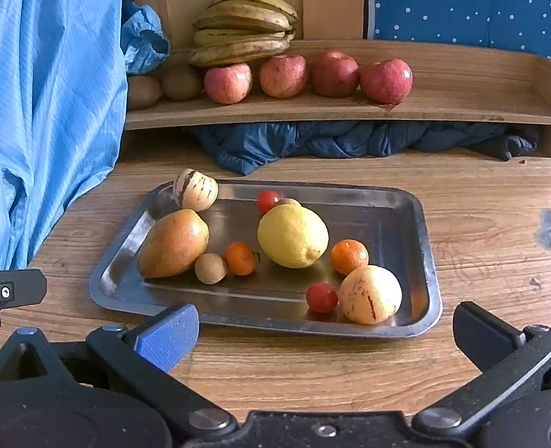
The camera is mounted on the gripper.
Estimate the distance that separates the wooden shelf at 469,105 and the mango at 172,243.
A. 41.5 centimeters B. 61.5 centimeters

A

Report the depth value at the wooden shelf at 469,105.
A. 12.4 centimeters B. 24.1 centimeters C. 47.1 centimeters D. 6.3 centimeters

C

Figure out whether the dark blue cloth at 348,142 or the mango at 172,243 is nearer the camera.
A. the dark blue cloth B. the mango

B

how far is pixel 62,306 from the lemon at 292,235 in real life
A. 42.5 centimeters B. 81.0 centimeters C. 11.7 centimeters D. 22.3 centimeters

D

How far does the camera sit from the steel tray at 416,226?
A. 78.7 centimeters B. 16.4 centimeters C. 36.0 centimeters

C

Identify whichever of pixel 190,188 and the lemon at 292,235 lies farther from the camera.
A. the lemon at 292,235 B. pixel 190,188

B

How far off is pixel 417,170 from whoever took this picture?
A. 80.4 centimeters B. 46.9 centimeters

B

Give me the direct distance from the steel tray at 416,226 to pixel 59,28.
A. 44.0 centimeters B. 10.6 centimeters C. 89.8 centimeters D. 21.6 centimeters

A

